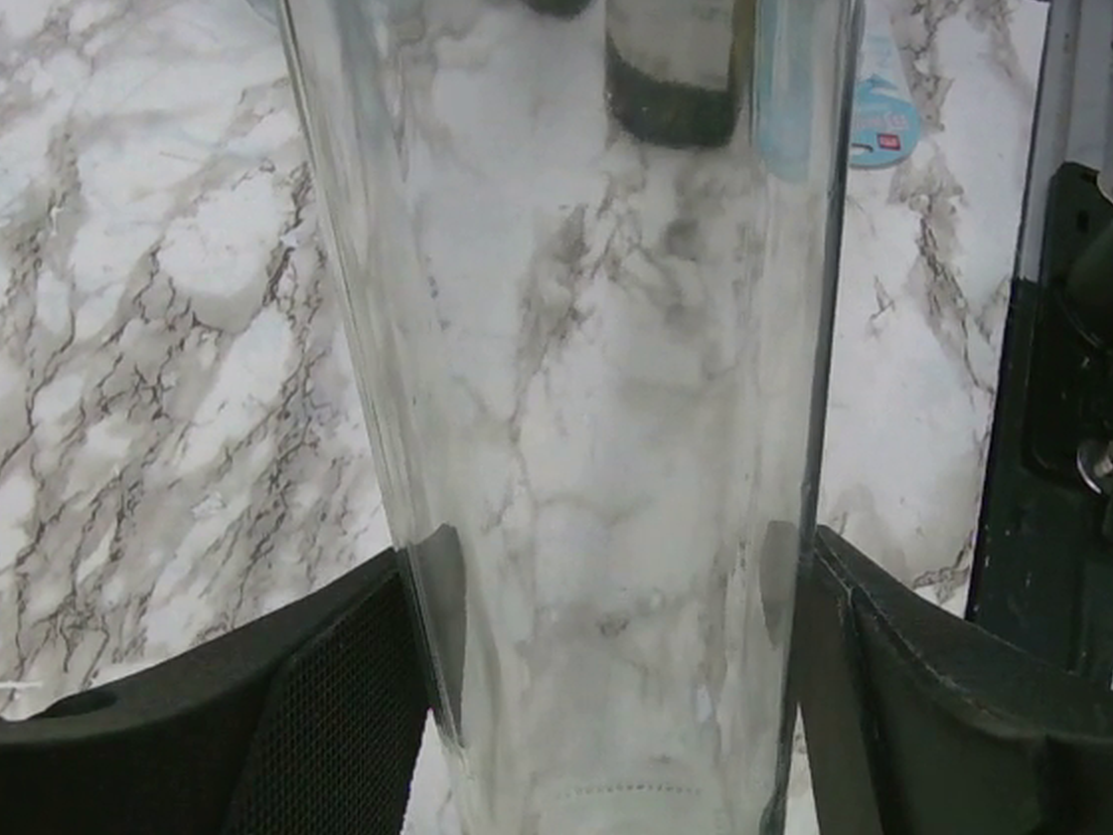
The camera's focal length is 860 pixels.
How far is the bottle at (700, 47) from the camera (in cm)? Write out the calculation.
Real span ≈ 1.2 cm
Edges: (607, 47), (752, 47)
Apparent span = 752 - 607 = 145 px
Distance from the camera = focal length × real span / apparent span = 860 × 1.2 / 145 = 7.1 cm
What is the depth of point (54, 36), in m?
0.391
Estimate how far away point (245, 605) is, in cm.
28.8
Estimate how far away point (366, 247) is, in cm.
8.0
